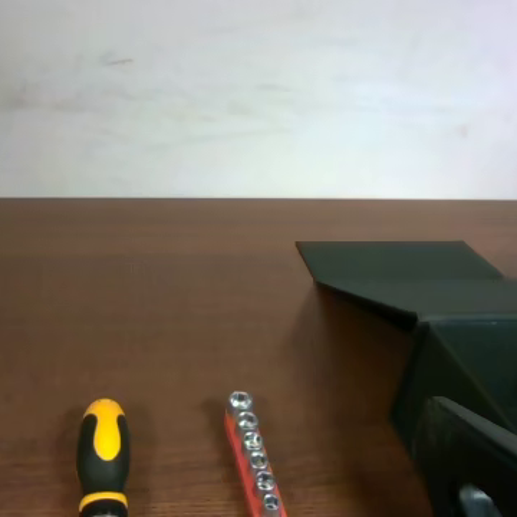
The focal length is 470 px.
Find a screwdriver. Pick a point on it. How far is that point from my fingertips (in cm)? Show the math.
Where the fingertips would meet: pixel (194, 424), depth ~ 9.5 cm
Screwdriver: pixel (104, 447), depth ~ 25.1 cm
Forward = object depth - fingertip depth = 25.1 - 9.5 = 15.6 cm
Right of the fingertips ~ -5.1 cm
Down from the fingertips ~ 6.8 cm
Total distance = sqrt(forward**2 + right**2 + down**2) = sqrt(15.6**2 + (-5.1)**2 + 6.8**2) = 17.8 cm
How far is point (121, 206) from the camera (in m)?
0.59
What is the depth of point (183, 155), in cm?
59.4
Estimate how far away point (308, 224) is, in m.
0.57
